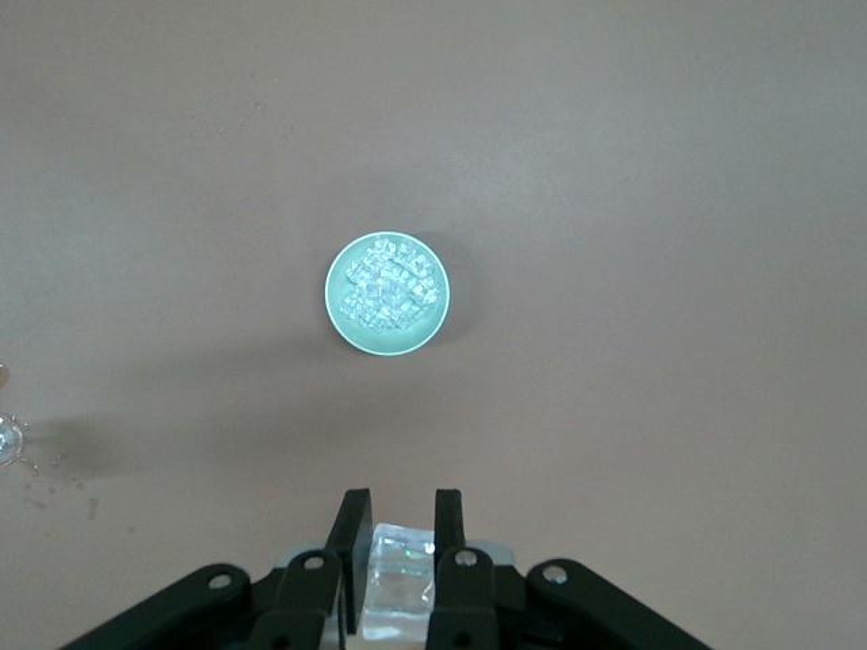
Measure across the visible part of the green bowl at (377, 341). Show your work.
Actual span ≈ 13.6 cm
Edges: (325, 293), (449, 293)
Apparent span = 449 - 325 = 124 px
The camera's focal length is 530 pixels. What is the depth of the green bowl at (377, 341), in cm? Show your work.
Depth = focal length * actual span / apparent span = 530 * 13.6 / 124 = 58.1 cm
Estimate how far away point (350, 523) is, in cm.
13.7
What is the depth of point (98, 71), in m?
0.579
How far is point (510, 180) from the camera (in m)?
0.600
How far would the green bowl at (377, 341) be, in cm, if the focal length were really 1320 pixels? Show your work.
Depth = focal length * actual span / apparent span = 1320 * 13.6 / 124 = 144.8 cm
